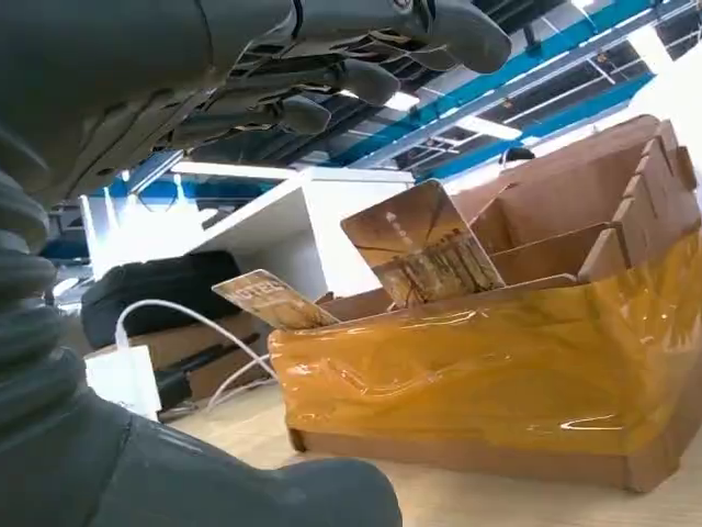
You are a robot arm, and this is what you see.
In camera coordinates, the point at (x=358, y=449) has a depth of 23.8cm.
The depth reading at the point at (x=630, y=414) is 13.6cm.
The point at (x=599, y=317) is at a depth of 13.5cm.
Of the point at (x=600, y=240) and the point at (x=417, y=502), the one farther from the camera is the point at (x=417, y=502).
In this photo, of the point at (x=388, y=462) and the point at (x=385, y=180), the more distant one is the point at (x=385, y=180).
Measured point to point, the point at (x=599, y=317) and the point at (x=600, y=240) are 2.9cm apart.
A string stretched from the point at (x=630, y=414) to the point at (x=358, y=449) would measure 13.9cm.
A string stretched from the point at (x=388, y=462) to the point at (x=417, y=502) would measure 4.7cm.
